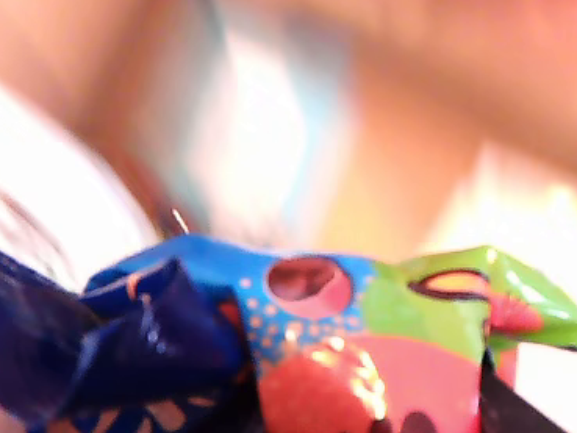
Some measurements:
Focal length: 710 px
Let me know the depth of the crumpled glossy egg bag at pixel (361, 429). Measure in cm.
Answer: 8.8
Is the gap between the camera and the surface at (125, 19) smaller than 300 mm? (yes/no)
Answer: yes
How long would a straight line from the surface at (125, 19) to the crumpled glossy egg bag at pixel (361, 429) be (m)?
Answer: 0.173
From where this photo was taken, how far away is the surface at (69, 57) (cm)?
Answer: 22.6
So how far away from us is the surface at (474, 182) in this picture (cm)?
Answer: 21.3
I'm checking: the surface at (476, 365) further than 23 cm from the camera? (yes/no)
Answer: no
